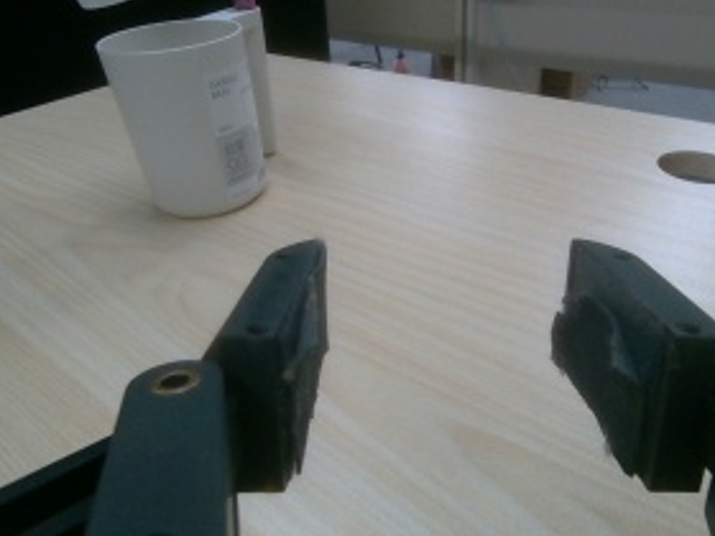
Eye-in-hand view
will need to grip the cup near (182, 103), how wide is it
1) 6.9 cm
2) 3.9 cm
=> 1
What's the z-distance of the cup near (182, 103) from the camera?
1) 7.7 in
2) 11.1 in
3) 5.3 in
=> 2
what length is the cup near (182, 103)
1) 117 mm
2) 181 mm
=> 1
